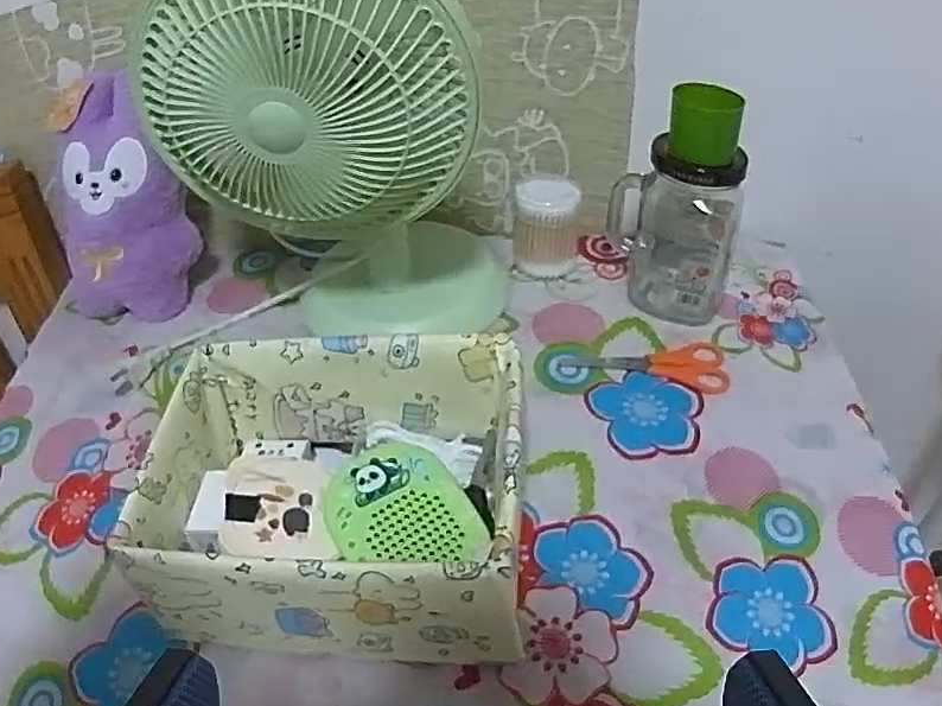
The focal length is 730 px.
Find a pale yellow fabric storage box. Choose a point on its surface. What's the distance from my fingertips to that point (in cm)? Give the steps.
Where the fingertips would meet: pixel (474, 665), depth ≈ 12.9 cm
Pale yellow fabric storage box: pixel (425, 612), depth ≈ 32.9 cm
Forward = object depth - fingertip depth = 32.9 - 12.9 = 20.0 cm
Right of the fingertips ≈ -2.1 cm
Down from the fingertips ≈ 3.1 cm
Distance = sqrt(forward^2 + right^2 + down^2) = sqrt(20.0^2 + (-2.1)^2 + 3.1^2) = 20.3 cm
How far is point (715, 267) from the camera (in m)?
0.511
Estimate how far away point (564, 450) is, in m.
0.479
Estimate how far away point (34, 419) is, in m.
0.524
